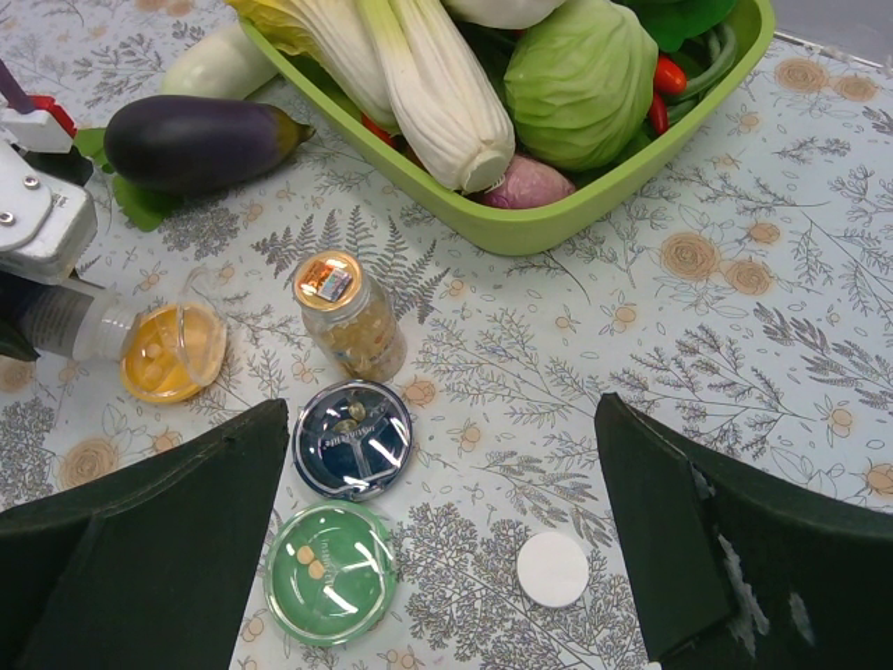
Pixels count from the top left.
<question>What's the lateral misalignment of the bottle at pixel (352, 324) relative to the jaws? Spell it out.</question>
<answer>left five centimetres</answer>
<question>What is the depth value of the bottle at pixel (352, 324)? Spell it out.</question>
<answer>thirty centimetres</answer>
